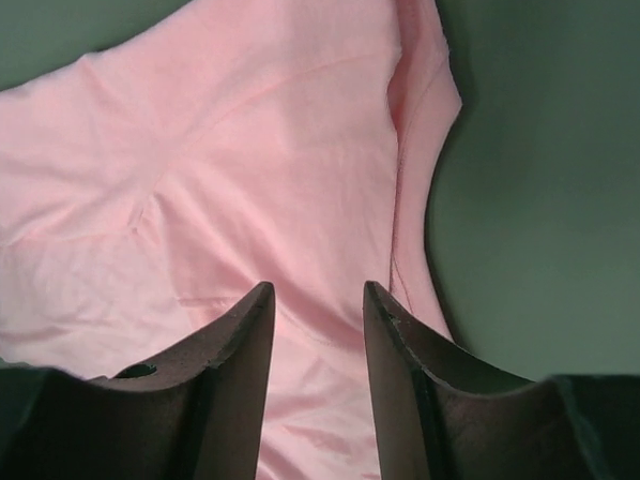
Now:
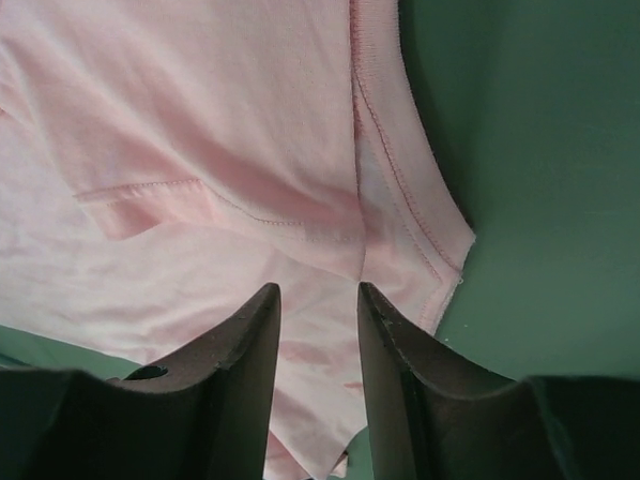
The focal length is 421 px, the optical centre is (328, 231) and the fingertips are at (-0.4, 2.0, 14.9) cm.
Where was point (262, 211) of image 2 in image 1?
[317, 333]
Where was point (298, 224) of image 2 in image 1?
[342, 346]
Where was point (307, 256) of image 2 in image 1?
[345, 368]
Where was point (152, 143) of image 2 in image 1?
[243, 272]
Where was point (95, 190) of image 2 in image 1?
[195, 298]
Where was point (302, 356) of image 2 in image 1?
[328, 444]
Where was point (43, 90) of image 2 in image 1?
[173, 227]
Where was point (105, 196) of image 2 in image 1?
[201, 304]
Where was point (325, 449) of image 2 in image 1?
out of view
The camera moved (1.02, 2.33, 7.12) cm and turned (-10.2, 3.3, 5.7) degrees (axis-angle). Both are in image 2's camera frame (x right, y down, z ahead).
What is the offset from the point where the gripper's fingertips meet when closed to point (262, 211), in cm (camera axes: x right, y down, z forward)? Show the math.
In image 1: (317, 333)
Lens distortion: small
With the camera's turn undone = (317, 333) rotated by (10.2, -3.3, -5.7) degrees = (300, 258)
Shift in y = 258 - 211 = 47 px
Pixels from centre = 258 - 231 = 27 px
Depth = (focal length * move down - pixels from centre * move ahead) / shift = (421 * 2.33 - 27 * 7.12) / 47 = (980.93 - 192.24) / 47 = 788.69 / 47 = 16.8 cm
Right of the camera = (x - centre x) * depth / focal length = (262 - 328) * 16.8 / 421 = -2.6 cm
Down from the camera = (y - centre y) * depth / focal length = (211 - 231) * 16.8 / 421 = -0.8 cm
From the fingertips = (right, down, depth) - fingertips = (-2.6, -0.8, 16.8) - (-0.4, 2.0, 14.9) = (-2.2, -2.8, 1.9) cm
Between the fingers? no
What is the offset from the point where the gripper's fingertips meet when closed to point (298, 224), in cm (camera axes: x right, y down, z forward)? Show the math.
In image 1: (342, 346)
Lens distortion: small
With the camera's turn undone = (342, 346) rotated by (10.2, -3.3, -5.7) degrees = (325, 268)
Shift in y = 268 - 224 = 44 px
Pixels from centre = 268 - 231 = 37 px
Depth = (focal length * move down - pixels from centre * move ahead) / shift = (421 * 2.33 - 37 * 7.12) / 44 = (980.93 - 263.44) / 44 = 717.49 / 44 = 16.3 cm
Right of the camera = (x - centre x) * depth / focal length = (298 - 328) * 16.3 / 421 = -1.2 cm
Down from the camera = (y - centre y) * depth / focal length = (224 - 231) * 16.3 / 421 = -0.3 cm
From the fingertips = (right, down, depth) - fingertips = (-1.2, -0.3, 16.3) - (-0.4, 2.0, 14.9) = (-0.8, -2.3, 1.4) cm
Between the fingers? no
